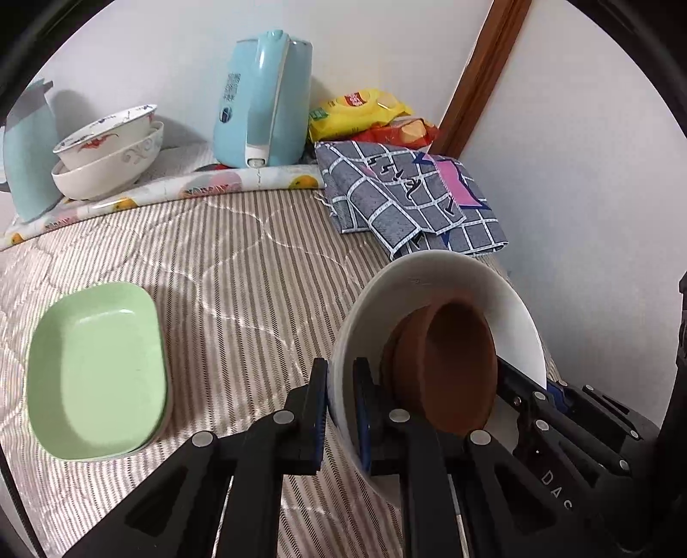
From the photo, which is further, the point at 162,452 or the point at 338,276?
the point at 338,276

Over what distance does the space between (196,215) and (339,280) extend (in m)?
0.188

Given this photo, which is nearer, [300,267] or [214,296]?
[214,296]

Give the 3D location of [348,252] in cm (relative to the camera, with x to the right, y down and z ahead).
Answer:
(1.1, -5.3, 29.5)

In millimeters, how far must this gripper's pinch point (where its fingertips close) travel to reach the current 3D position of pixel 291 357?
90

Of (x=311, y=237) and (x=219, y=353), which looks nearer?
(x=219, y=353)

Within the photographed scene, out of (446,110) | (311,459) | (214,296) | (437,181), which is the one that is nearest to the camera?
(311,459)

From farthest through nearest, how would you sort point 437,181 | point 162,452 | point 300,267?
point 437,181 > point 300,267 > point 162,452

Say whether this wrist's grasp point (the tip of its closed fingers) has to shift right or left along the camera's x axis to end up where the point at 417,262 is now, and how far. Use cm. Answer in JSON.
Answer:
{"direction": "right", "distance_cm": 3.7}

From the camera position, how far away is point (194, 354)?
190 millimetres

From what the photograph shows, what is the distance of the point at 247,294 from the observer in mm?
233

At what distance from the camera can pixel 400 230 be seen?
255 mm

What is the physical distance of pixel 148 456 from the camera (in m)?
0.132

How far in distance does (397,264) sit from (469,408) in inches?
3.21

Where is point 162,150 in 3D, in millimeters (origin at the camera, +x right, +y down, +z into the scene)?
(-324, -275, 347)

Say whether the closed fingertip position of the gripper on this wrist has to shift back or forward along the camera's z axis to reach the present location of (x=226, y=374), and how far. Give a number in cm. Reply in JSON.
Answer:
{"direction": "forward", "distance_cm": 5.8}

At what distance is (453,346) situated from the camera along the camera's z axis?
12.3 cm

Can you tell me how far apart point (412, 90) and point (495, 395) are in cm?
58.0

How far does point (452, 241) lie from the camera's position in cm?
34.2

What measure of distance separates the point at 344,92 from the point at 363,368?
1.684 ft

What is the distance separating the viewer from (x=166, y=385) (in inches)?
5.40

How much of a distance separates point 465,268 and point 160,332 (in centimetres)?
20.1

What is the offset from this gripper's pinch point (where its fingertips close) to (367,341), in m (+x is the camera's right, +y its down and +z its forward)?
(0.013, -0.015, -0.011)

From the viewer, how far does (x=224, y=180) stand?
282 mm

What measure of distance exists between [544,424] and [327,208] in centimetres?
32.1

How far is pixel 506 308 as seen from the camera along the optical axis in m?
0.129

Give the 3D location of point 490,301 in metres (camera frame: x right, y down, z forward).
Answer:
(0.086, 0.001, 0.134)
